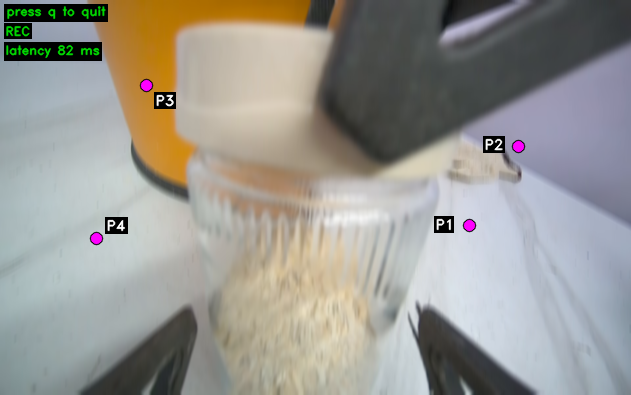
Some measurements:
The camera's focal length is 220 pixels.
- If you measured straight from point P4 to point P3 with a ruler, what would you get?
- ~11.3 cm
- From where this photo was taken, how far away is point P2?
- ~46.3 cm
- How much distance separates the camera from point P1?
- ~26.6 cm
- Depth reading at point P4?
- ~16.6 cm
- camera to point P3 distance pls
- ~16.1 cm
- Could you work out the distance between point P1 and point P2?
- ~33.9 cm
